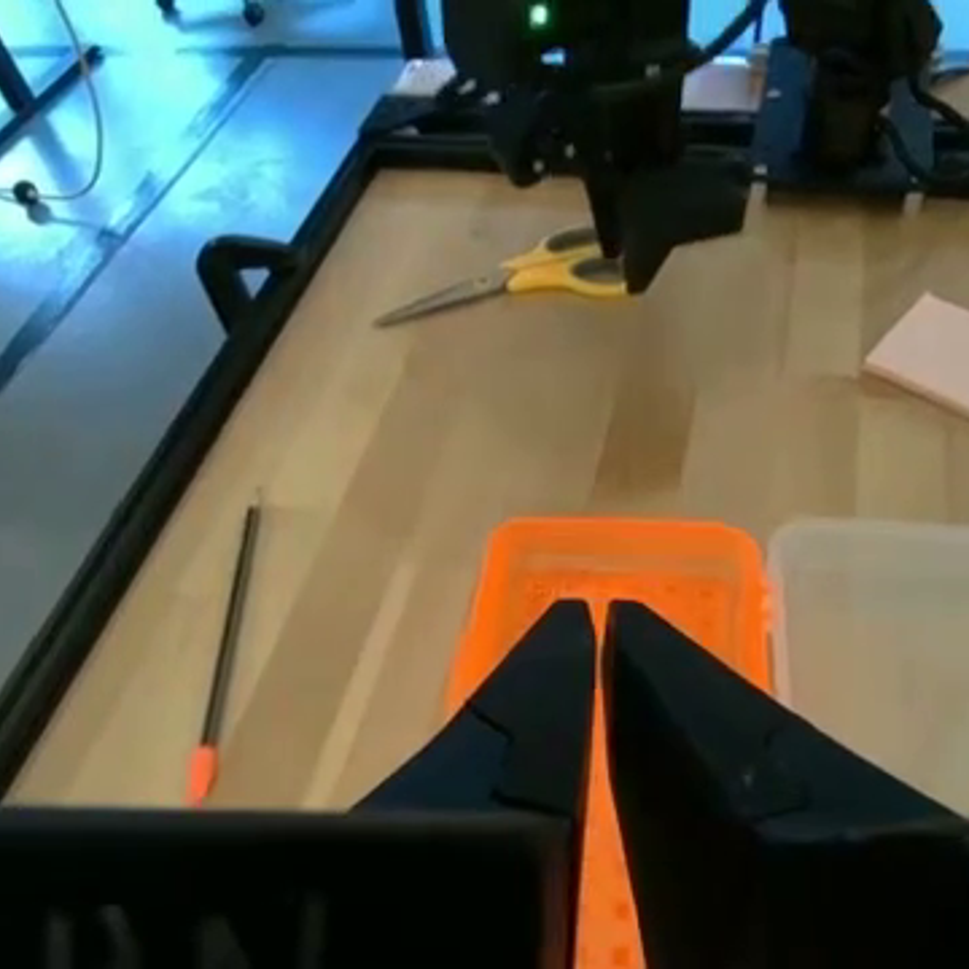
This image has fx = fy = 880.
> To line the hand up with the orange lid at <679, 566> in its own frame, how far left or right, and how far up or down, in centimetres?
Right by 7.1 cm; down by 13.1 cm
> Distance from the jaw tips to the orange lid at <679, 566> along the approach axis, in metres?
0.309 m
